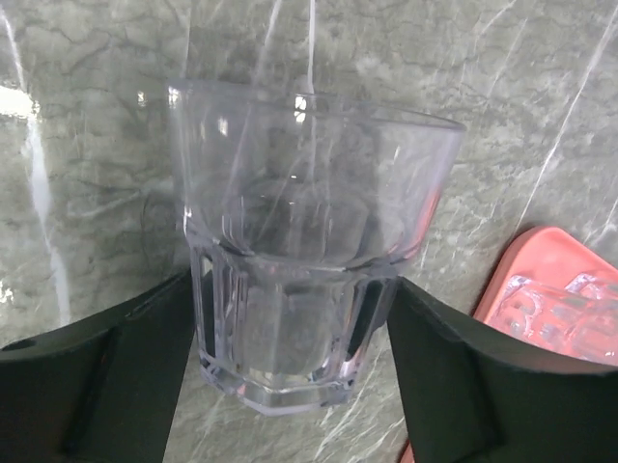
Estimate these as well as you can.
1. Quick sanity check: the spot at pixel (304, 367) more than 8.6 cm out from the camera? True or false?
True
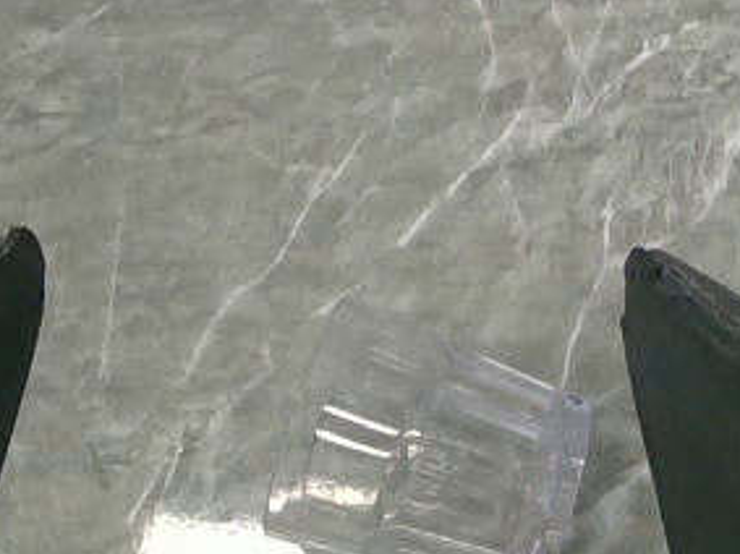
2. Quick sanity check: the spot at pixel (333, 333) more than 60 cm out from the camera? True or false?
False
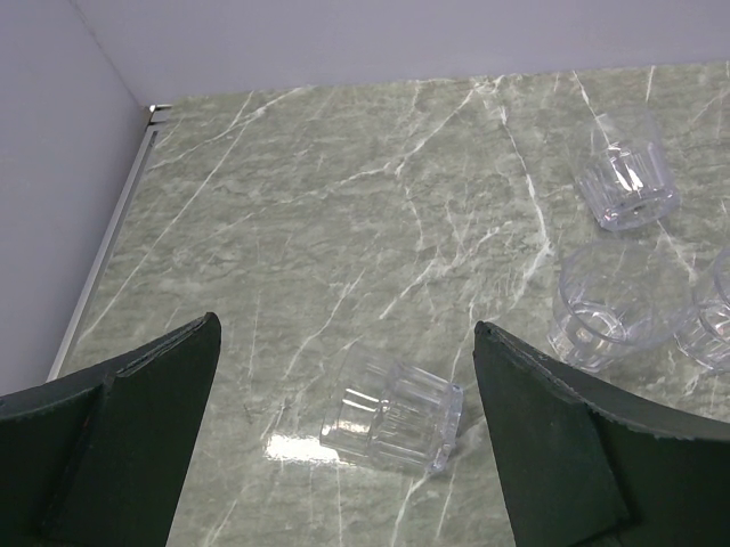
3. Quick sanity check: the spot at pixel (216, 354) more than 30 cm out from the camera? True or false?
False
